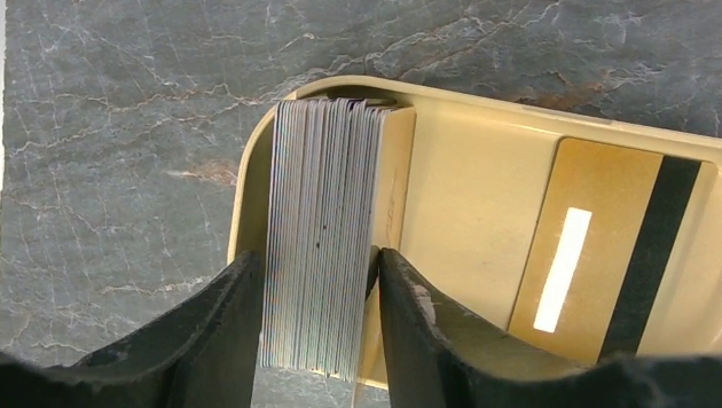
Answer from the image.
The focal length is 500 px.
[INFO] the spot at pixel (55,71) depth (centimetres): 20
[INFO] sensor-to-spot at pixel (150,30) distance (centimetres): 20
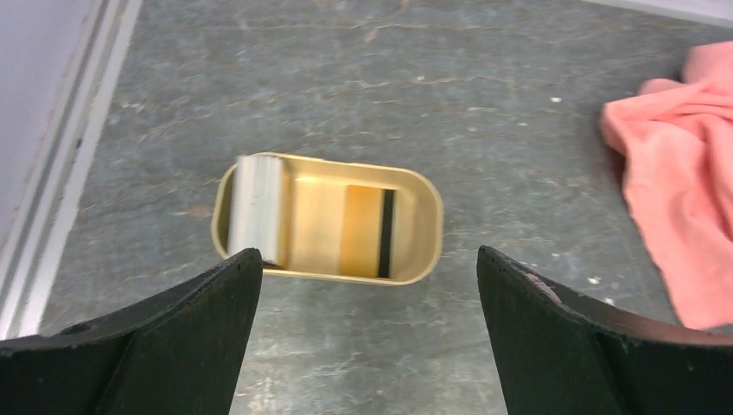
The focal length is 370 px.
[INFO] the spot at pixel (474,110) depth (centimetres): 41
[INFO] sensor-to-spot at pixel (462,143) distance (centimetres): 39
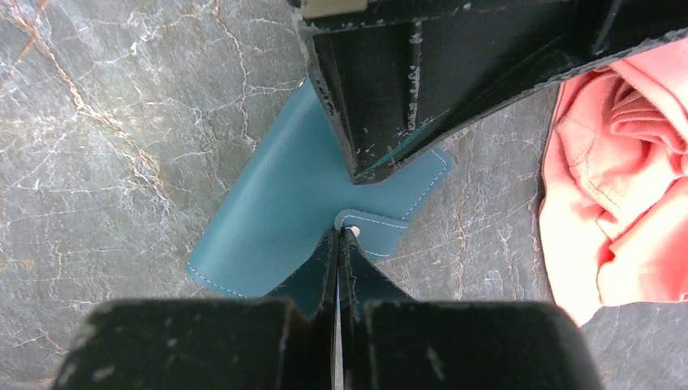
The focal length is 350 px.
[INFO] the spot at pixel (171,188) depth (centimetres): 14
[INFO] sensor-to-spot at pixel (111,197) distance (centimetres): 14
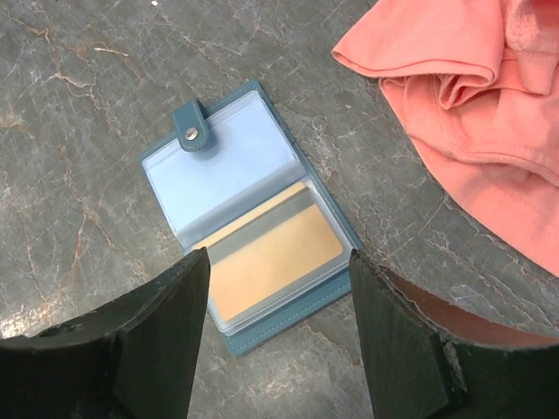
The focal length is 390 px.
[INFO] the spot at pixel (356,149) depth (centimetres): 25
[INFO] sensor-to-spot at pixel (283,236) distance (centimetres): 24
